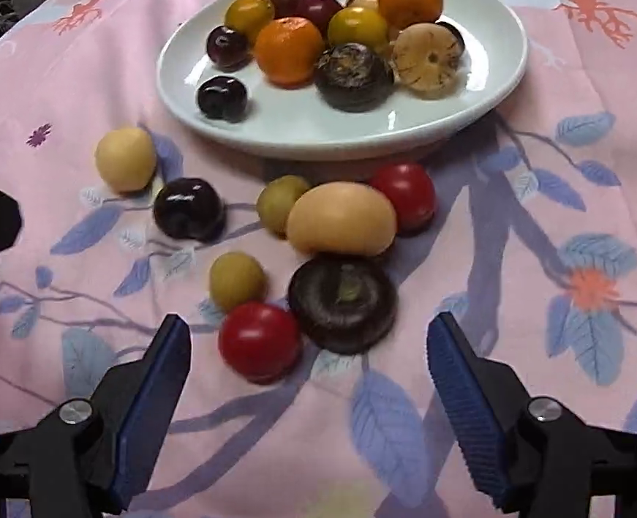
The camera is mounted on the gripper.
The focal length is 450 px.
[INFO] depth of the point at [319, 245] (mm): 183
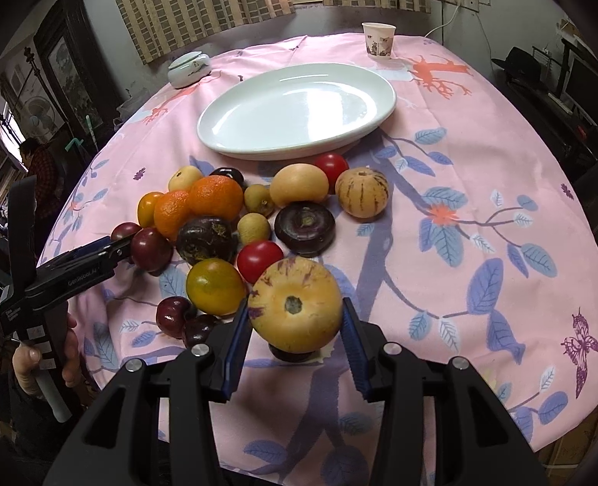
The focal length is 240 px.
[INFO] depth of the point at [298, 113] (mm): 273
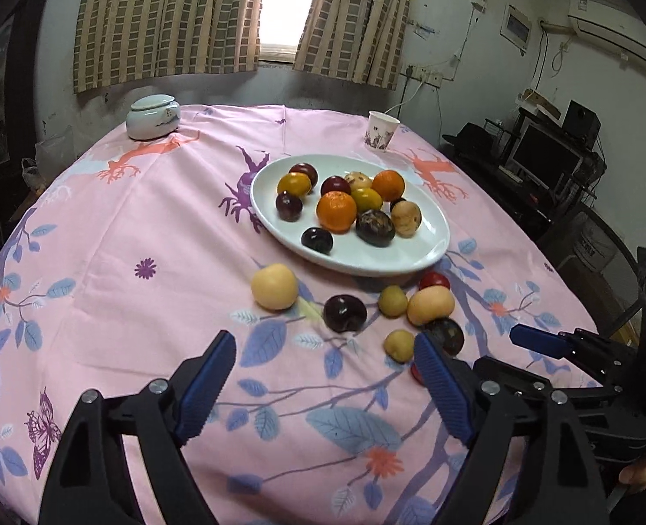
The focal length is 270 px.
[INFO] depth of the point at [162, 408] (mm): 62
